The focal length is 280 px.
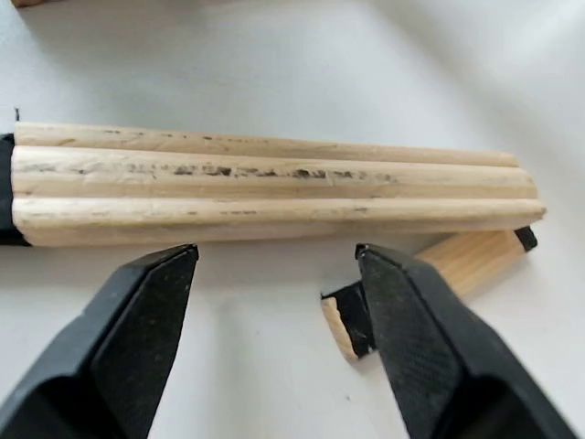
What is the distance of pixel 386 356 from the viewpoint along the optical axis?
7.9cm

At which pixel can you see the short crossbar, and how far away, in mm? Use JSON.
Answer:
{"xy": [456, 266], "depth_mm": 130}

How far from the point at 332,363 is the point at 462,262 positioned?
78 millimetres

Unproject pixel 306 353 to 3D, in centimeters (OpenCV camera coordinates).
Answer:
(0.8, 4.7, 11.1)

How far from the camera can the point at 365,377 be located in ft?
0.38

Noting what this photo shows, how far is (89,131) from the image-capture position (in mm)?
90

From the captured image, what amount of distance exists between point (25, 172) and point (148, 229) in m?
0.04

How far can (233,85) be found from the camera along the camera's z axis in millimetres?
131

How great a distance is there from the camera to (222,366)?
10.1 cm

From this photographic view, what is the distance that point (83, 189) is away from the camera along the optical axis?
0.275 ft

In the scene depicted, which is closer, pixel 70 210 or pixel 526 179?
pixel 70 210

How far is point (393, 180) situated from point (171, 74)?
0.11m

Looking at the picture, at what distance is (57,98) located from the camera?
10.7cm

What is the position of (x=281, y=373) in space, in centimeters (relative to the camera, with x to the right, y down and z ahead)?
(-0.3, 5.3, 10.6)

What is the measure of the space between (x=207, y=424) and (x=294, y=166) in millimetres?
95

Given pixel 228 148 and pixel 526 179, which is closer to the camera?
pixel 228 148

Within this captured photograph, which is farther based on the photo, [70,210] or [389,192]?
[389,192]

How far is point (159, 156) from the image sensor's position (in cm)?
9.1
